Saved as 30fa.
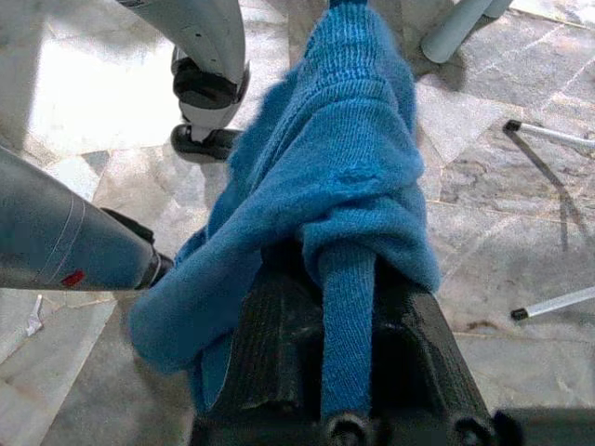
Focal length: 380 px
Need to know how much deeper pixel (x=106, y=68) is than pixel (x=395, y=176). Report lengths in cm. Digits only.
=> 74.5
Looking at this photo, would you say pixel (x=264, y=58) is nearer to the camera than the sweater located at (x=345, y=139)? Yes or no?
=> No
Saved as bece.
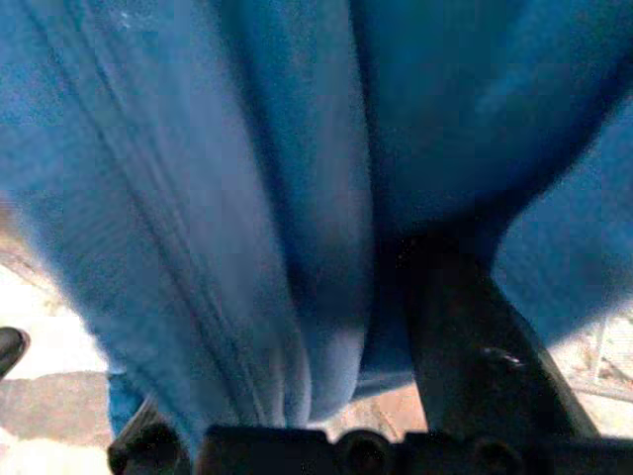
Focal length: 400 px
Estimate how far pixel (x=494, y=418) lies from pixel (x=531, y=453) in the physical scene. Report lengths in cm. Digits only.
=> 1.3
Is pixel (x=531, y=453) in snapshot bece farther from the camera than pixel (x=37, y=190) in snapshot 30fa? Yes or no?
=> No
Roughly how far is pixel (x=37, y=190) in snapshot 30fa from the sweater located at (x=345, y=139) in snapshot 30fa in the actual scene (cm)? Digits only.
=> 24.1
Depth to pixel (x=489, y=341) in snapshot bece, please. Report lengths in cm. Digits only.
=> 6.5
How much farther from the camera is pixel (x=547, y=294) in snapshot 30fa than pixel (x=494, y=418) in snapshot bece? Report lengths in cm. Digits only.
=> 85.9
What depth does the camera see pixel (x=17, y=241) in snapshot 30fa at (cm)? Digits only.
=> 22.8
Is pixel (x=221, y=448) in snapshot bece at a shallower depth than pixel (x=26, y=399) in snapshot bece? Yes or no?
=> Yes
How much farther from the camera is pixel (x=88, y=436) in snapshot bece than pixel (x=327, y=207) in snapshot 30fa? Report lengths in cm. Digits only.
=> 58.1
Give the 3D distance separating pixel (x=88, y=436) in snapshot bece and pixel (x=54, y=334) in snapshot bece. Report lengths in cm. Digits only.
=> 18.1
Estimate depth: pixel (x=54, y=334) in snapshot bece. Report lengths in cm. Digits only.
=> 69.5
